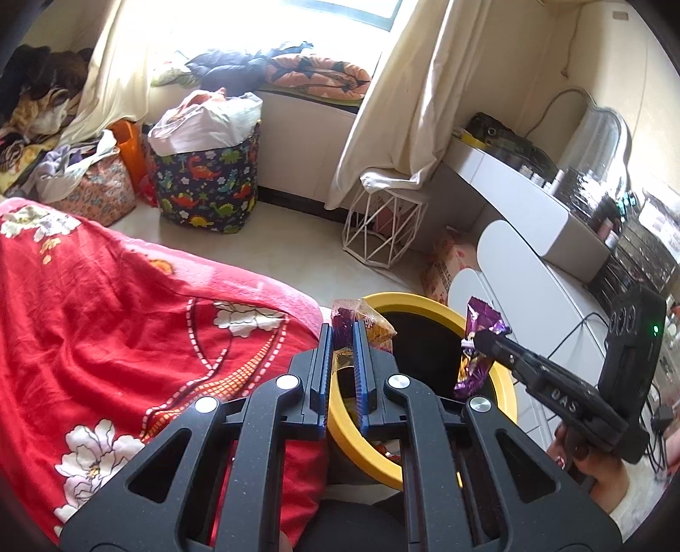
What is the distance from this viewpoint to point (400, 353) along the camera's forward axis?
0.392m

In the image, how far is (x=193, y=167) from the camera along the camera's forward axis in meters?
0.865

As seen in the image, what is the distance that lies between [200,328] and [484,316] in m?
0.274

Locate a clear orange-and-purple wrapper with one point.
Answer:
[375, 327]

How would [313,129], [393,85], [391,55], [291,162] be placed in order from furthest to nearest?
1. [291,162]
2. [313,129]
3. [393,85]
4. [391,55]

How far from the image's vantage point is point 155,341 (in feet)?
0.695

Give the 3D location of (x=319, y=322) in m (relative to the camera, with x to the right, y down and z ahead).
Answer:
(-0.028, 0.075, 0.366)

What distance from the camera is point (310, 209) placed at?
148.4 centimetres

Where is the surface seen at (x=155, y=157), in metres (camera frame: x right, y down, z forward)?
(-0.784, -0.480, 0.831)

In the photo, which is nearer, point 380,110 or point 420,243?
point 380,110

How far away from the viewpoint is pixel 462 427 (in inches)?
2.38

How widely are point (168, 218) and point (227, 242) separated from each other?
13.49 inches

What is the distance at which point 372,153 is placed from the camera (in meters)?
1.138

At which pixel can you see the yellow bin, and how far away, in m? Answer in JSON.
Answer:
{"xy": [505, 382], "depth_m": 0.282}

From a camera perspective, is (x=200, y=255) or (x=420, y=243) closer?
(x=200, y=255)

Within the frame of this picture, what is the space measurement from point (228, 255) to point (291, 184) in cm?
57.3

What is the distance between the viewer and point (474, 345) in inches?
7.28

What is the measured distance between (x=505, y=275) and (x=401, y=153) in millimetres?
783

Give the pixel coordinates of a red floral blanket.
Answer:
[106, 319]

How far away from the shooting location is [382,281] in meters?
1.251
